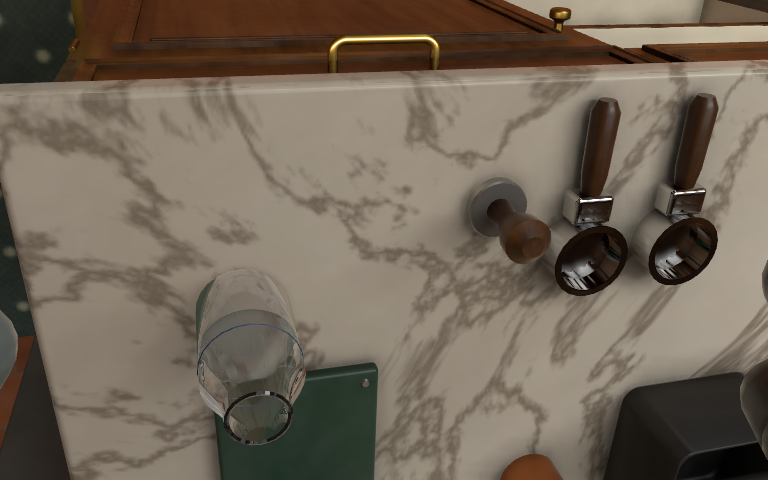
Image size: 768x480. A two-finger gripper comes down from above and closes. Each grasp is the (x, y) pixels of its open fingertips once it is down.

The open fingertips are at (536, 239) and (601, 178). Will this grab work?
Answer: No

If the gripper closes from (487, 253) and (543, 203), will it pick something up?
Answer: Yes

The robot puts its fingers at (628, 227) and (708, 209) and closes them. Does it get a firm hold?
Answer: Yes

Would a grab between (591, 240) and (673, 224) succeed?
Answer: No

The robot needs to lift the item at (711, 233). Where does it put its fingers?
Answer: [[650, 190], [703, 184]]

